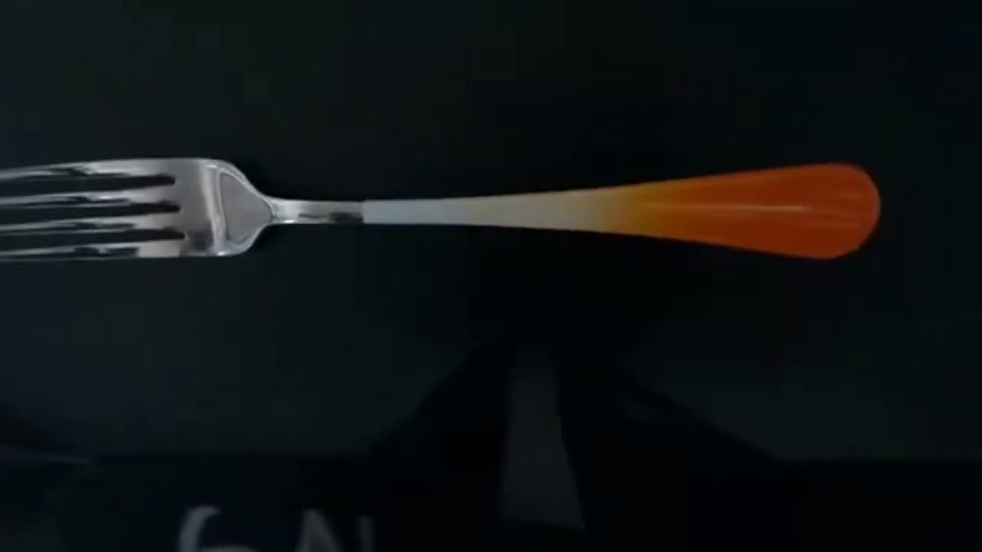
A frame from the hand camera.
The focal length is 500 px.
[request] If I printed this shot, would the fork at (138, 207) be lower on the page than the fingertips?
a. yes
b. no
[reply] b
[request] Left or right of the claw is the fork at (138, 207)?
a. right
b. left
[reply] b
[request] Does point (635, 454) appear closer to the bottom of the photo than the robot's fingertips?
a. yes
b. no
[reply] a
